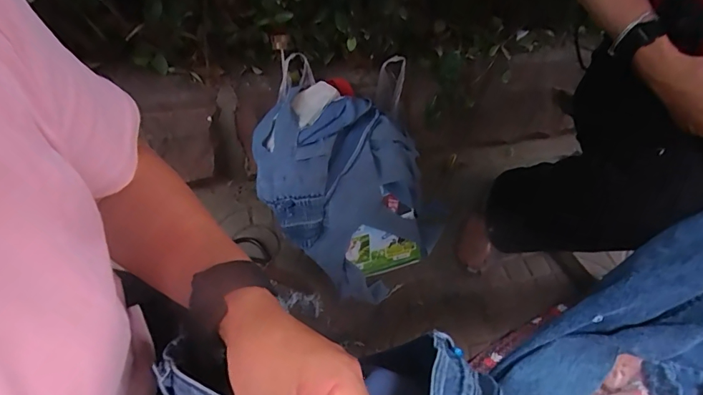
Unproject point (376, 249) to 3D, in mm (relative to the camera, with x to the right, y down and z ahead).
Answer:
(49, 99, 838)

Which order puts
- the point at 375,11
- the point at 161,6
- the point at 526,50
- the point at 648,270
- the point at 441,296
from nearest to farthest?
the point at 648,270
the point at 161,6
the point at 375,11
the point at 441,296
the point at 526,50

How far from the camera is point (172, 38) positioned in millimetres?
840

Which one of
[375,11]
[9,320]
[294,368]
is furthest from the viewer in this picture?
[375,11]

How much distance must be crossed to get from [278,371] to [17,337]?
127 millimetres

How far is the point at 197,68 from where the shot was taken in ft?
2.740

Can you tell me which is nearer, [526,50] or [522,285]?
[522,285]

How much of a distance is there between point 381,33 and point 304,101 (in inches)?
7.25

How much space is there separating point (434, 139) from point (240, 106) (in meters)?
0.448

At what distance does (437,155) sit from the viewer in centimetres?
109.7

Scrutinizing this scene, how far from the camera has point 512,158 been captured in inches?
45.89

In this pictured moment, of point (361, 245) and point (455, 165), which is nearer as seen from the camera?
point (361, 245)

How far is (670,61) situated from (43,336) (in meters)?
0.606

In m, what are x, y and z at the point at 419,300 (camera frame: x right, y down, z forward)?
(0.138, 0.208, 0.885)

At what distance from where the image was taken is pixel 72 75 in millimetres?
274

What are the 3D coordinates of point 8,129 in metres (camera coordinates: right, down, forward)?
(-0.156, -0.031, 0.201)

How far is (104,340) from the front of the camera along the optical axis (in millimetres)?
254

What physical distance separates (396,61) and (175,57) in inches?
16.61

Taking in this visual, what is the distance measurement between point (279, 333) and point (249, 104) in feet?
2.191

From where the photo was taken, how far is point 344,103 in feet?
2.688

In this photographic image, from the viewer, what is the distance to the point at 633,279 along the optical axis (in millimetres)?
440

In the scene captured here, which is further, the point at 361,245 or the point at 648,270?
the point at 361,245

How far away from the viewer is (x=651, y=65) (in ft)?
1.587
